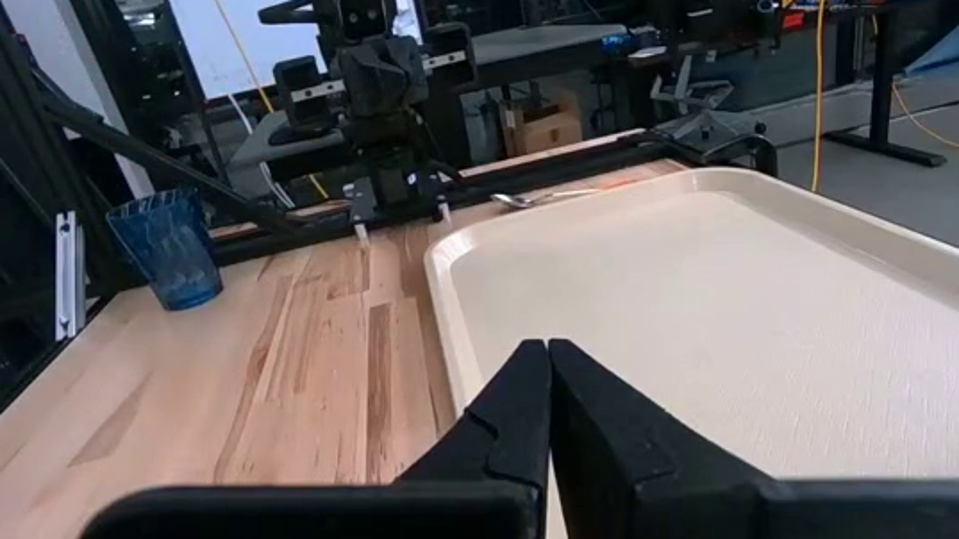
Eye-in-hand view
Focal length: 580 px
the cup length = 122 mm
closest between the tray and the cup = the tray
